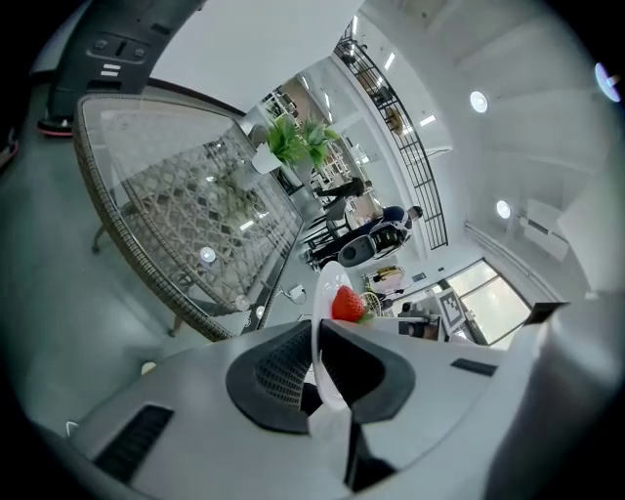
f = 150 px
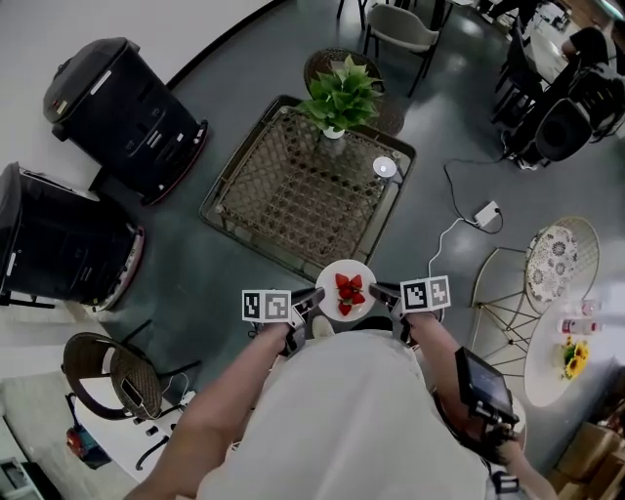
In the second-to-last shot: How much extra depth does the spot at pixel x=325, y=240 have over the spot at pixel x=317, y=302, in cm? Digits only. 212
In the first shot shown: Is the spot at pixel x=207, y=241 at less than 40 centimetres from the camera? yes
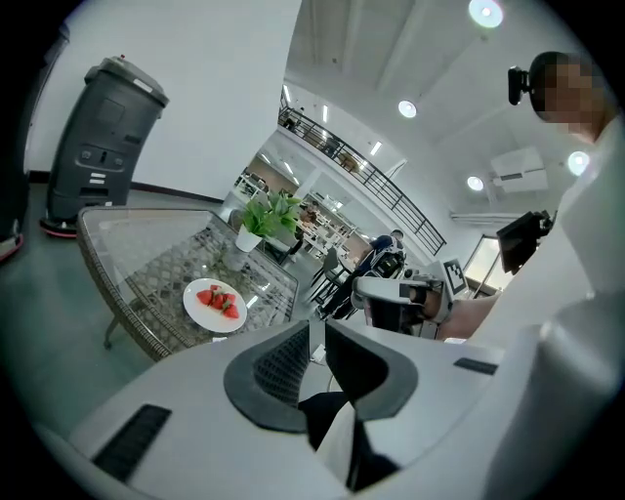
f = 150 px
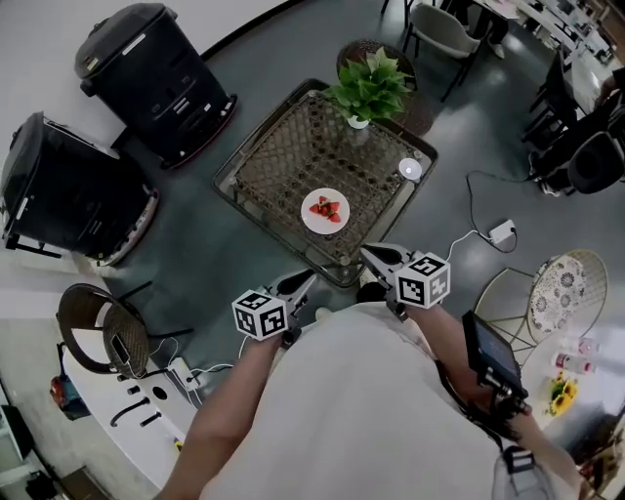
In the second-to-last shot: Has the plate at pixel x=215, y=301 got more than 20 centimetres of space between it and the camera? yes
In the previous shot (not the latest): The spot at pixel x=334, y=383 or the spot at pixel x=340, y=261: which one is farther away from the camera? spot at pixel x=340, y=261
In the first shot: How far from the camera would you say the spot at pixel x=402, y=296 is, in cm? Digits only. 448
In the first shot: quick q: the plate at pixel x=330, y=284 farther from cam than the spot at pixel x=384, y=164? no
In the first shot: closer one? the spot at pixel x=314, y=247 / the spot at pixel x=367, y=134 spot at pixel x=314, y=247
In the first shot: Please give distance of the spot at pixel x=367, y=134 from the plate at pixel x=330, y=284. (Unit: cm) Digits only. 520
